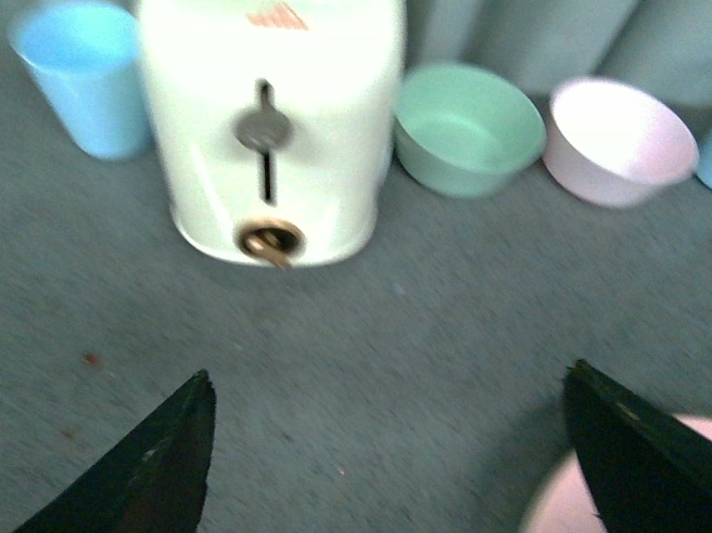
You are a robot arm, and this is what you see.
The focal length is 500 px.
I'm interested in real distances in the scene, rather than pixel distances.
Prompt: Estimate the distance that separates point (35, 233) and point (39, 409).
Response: ~12.7 cm.

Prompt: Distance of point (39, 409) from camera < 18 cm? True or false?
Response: False.

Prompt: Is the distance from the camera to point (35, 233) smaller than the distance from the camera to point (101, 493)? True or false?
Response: False.

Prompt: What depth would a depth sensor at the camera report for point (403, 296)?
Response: ~34.6 cm.

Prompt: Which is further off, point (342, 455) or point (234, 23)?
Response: Point (342, 455).

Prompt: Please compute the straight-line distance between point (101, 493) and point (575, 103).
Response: ~48.9 cm.

